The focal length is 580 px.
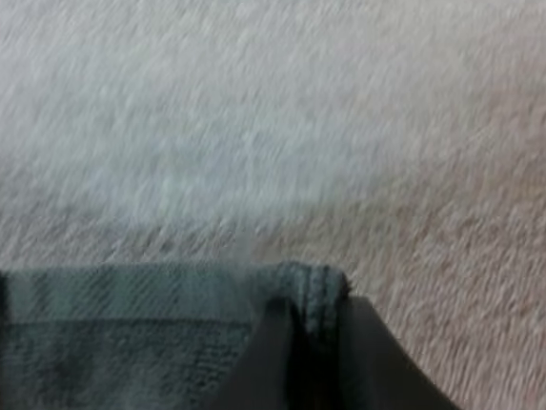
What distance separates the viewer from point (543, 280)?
0.190 metres

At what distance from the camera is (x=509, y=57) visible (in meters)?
0.209

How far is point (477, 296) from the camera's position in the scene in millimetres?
195

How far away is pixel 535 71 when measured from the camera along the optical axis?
0.677 ft

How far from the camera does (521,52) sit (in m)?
0.209

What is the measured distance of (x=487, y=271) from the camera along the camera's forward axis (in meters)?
0.194
